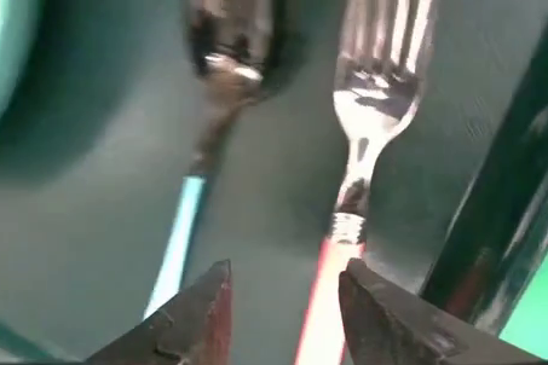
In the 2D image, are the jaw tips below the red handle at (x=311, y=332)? no
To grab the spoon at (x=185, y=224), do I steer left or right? left
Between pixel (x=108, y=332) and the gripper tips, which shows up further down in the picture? pixel (x=108, y=332)
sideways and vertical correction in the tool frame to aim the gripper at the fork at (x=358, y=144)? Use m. right 0.023 metres; up 0.032 metres
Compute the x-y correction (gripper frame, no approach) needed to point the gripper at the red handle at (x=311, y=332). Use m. right 0.010 metres; down 0.038 metres
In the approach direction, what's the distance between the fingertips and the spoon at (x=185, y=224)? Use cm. 5.8 centimetres
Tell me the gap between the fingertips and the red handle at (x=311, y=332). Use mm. 48 millimetres
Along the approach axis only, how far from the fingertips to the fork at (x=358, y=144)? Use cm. 3.6 centimetres
